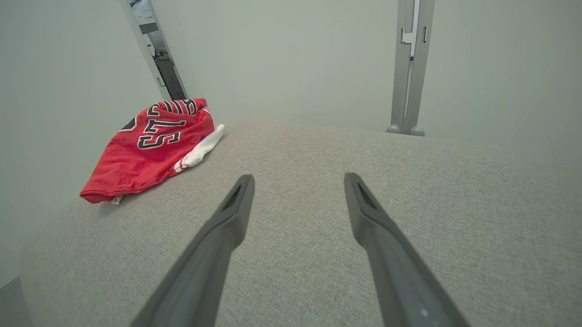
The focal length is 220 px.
Question: Can I get the width of the garment, in cm? Just the number.
Answer: 11.4

Question: Tell me how far into the scene the garment sits, measured from the camera. In cm, please. Just the number.
Answer: 37.0

